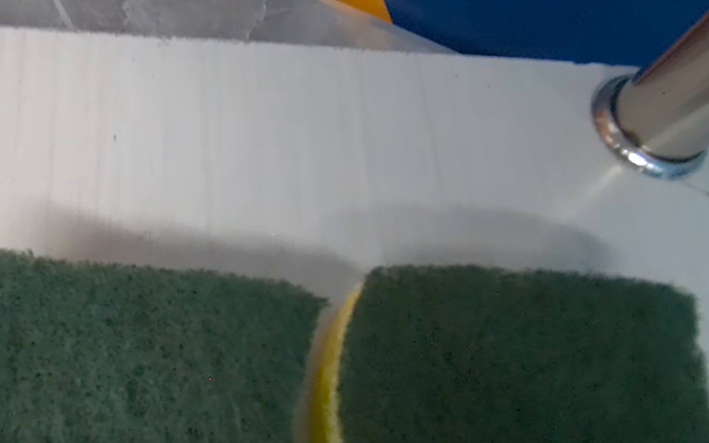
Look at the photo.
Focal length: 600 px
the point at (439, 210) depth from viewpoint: 6.6 inches.
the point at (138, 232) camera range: 5.3 inches.
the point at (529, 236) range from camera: 6.9 inches.
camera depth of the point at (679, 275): 7.3 inches.
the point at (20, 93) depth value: 5.5 inches.
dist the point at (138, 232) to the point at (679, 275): 5.3 inches.
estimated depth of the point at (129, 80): 6.0 inches.
